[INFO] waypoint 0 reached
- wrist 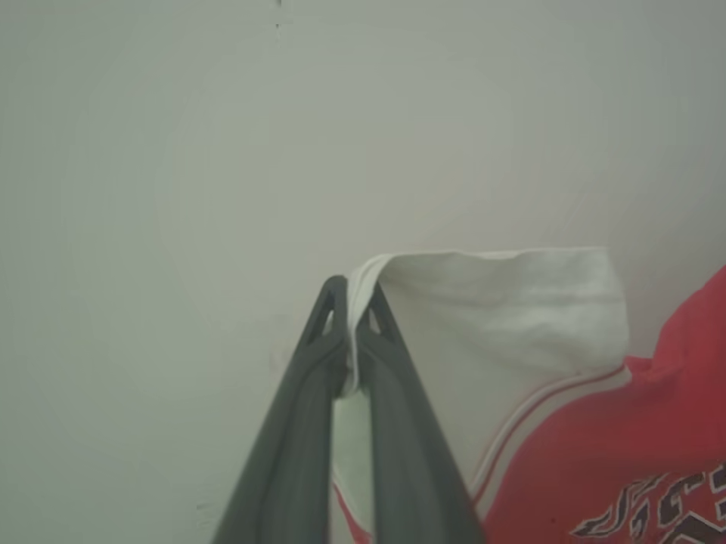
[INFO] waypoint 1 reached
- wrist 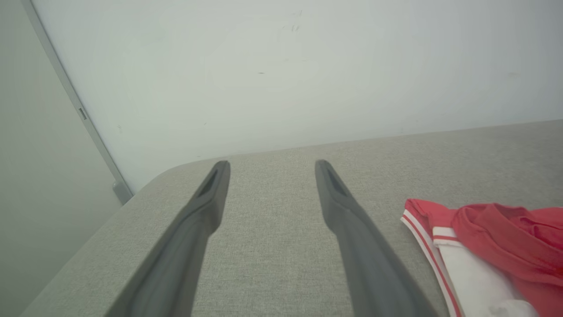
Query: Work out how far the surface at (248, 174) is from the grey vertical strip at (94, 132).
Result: Just about 67.6 cm.
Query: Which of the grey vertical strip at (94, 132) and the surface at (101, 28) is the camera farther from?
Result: It's the grey vertical strip at (94, 132).
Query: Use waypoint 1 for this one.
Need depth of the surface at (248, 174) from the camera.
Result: Approximately 42.0 cm.
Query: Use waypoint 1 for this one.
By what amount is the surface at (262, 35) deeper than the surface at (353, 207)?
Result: Just about 47.6 cm.
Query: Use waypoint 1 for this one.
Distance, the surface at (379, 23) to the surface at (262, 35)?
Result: Looks like 29.0 cm.
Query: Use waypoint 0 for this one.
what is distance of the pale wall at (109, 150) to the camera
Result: Looks like 26.0 cm.
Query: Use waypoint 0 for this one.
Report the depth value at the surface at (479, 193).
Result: 30.5 cm, roughly.
